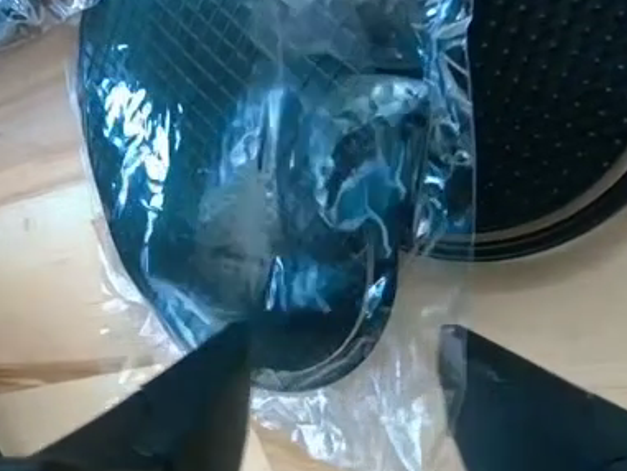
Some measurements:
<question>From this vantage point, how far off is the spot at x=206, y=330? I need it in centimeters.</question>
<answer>12.4 cm</answer>
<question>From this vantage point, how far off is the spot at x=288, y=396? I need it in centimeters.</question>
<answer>12.3 cm</answer>
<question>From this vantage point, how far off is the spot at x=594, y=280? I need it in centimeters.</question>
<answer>10.5 cm</answer>
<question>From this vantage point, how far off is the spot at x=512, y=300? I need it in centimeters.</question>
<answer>11.0 cm</answer>
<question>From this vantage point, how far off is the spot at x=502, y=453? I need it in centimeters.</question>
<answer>7.5 cm</answer>
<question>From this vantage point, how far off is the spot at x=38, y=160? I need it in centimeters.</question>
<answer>13.2 cm</answer>
